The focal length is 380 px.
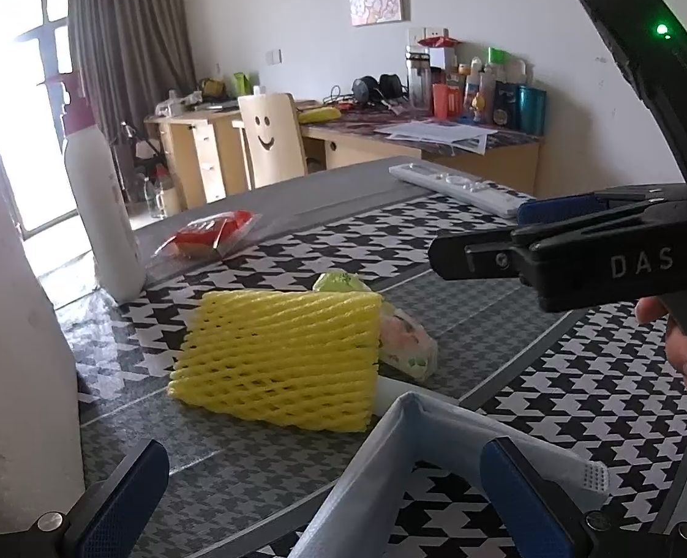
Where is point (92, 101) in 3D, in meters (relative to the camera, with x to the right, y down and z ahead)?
(-2.173, -1.693, 2.560)

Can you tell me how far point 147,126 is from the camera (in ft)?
9.326

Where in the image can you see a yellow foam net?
[278, 362]

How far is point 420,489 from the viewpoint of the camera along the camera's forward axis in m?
0.142

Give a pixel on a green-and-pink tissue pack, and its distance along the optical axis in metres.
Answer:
(408, 339), 0.185 metres

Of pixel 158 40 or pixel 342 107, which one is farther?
pixel 158 40

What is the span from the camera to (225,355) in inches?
7.40

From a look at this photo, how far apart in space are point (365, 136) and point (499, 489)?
2.654ft

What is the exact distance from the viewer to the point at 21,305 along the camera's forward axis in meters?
0.142

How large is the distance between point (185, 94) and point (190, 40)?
56.4 cm

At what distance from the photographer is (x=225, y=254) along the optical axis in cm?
33.1

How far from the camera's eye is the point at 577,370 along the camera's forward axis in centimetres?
19.6

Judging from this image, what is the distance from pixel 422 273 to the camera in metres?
0.291

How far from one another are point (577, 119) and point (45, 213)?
13.195 feet

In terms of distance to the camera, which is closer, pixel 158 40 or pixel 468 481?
pixel 468 481

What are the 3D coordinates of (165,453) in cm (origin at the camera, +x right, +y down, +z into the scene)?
(-5.2, 5.0, 9.3)

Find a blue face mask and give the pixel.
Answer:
[368, 511]

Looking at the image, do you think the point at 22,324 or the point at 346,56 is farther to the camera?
the point at 346,56

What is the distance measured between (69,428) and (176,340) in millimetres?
98

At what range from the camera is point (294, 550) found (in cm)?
9.2
